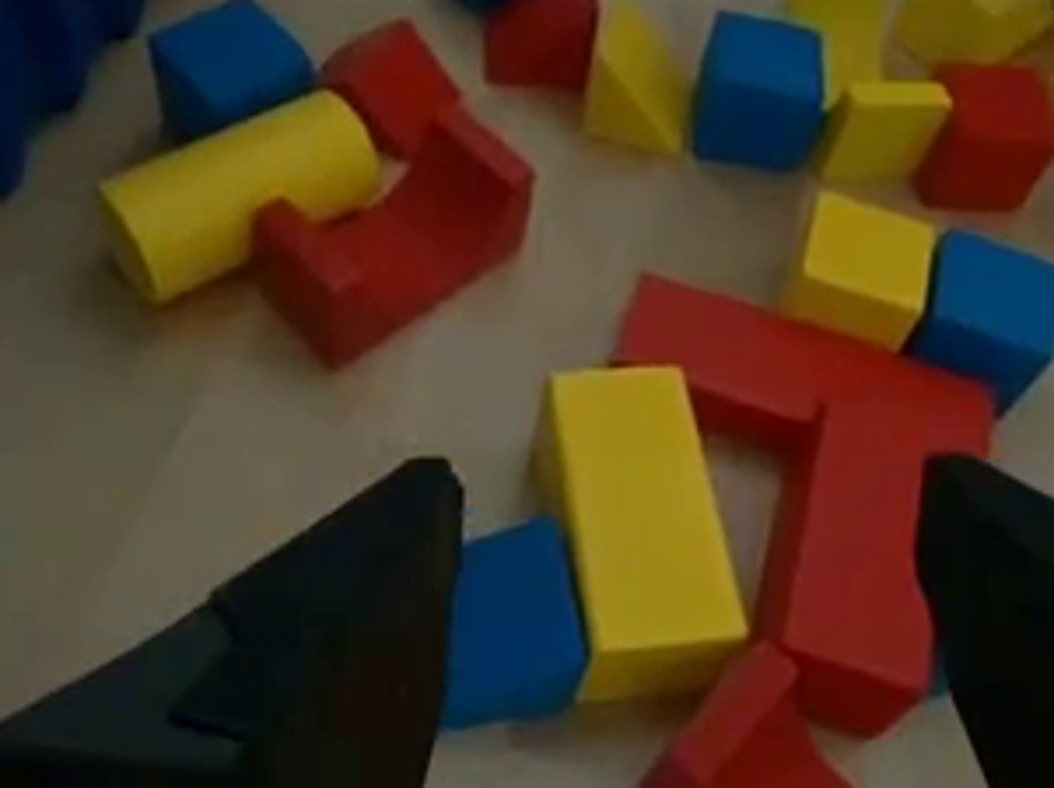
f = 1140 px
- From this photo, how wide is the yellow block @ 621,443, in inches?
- 1.2 inches
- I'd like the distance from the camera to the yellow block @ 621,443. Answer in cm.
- 23.2 centimeters
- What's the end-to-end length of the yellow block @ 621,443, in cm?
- 6.5 centimeters
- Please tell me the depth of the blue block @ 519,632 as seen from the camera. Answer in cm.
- 21.4 centimeters
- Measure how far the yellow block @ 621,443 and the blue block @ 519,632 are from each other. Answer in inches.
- 1.7 inches
